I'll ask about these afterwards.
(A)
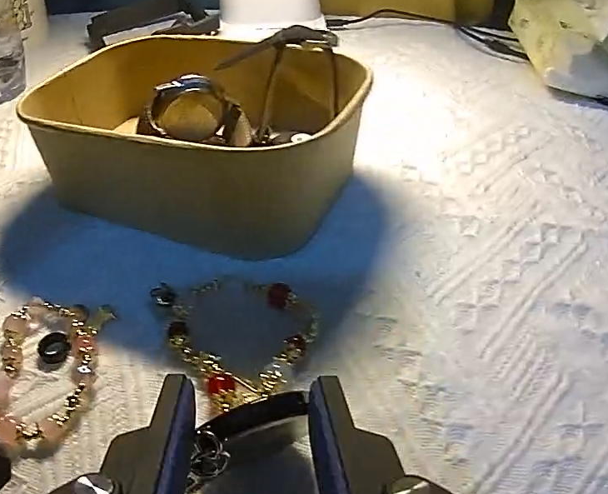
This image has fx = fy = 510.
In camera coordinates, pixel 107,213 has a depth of 23.0 centimetres.
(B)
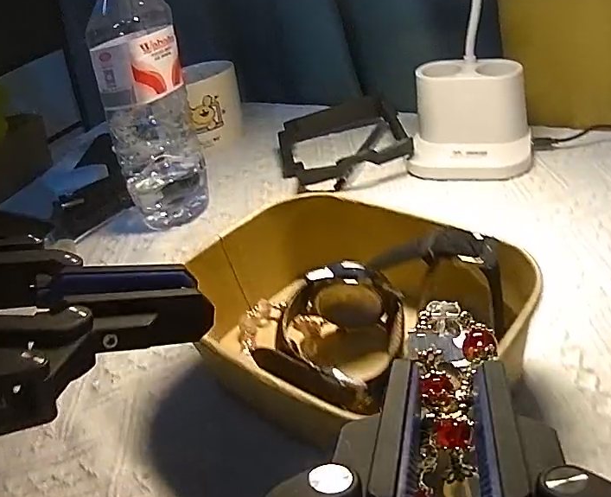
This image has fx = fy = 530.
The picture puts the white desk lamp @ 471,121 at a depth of 41.1 centimetres.
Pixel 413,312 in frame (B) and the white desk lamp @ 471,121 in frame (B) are 21.1 centimetres apart.
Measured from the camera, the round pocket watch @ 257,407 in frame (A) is 13.2 centimetres away.
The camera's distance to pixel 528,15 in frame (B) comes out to 40.0 centimetres.
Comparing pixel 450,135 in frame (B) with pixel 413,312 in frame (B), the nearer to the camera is pixel 413,312 in frame (B).
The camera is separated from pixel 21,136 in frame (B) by 57.8 centimetres.
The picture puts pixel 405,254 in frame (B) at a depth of 21.0 centimetres.
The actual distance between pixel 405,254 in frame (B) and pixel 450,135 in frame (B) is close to 24.7 centimetres.
